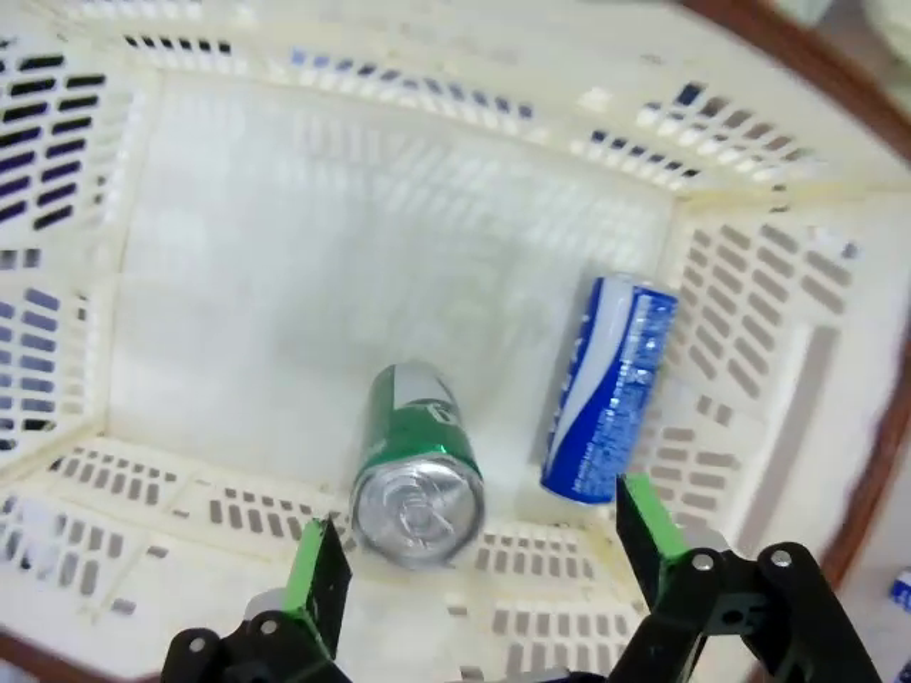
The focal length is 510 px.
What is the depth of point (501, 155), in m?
0.287
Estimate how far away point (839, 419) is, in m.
0.161
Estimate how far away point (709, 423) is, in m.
0.242
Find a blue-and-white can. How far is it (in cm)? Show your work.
Pixel: (614, 386)
Edge pixels: (572, 500), (638, 284)
Apparent span = sqrt((638 - 572)**2 + (500 - 284)**2) = 226 px
Physical span ~ 13.0 cm
Distance = focal length * physical span / apparent span = 510 * 13.0 / 226 = 29.3 cm
